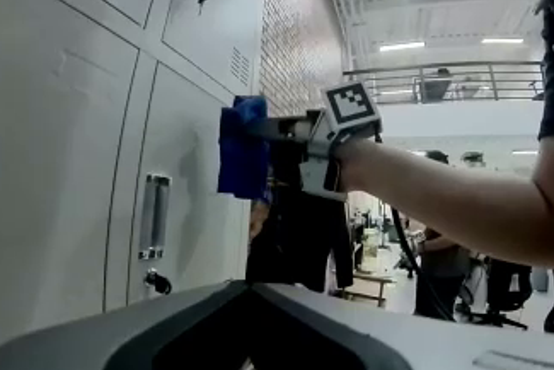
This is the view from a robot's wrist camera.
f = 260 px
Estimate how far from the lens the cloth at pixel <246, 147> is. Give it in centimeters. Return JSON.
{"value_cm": 38.3}

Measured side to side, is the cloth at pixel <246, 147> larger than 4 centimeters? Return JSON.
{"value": true}

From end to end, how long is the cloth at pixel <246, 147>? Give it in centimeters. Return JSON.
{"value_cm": 15.5}

